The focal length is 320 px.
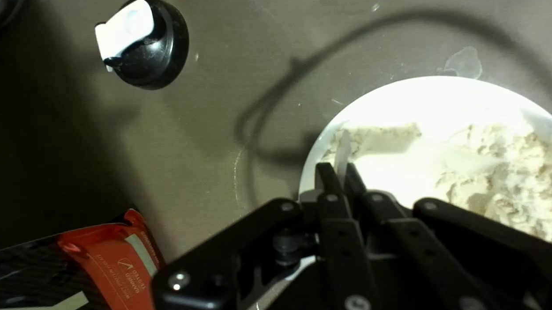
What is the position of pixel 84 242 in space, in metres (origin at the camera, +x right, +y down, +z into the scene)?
(-0.176, 0.081, 0.300)

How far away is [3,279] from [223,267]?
24.3 centimetres

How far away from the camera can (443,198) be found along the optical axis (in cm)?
19.1

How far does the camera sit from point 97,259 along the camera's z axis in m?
0.294

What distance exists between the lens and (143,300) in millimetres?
78

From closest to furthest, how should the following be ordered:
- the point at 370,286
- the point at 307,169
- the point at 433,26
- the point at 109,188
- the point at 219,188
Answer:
the point at 370,286 < the point at 307,169 < the point at 433,26 < the point at 219,188 < the point at 109,188

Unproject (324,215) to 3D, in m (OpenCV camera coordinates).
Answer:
(0.017, 0.022, 0.115)

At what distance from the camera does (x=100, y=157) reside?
394mm

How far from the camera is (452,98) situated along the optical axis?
18.4 centimetres

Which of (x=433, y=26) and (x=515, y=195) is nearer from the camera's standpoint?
(x=515, y=195)

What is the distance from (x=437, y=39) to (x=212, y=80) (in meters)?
0.206

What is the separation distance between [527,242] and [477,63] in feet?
0.600

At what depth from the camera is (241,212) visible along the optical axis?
32.2 centimetres

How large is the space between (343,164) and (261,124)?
0.153 metres

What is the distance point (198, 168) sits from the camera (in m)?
0.340

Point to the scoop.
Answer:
(343, 149)

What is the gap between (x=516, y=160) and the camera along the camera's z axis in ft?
0.569

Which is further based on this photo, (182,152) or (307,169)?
(182,152)

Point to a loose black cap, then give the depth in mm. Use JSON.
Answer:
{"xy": [152, 52], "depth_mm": 318}
